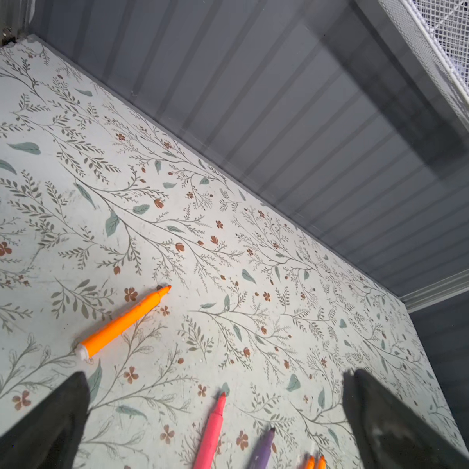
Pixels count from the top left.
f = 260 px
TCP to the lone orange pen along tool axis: 141 mm
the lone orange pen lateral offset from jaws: 94 mm left
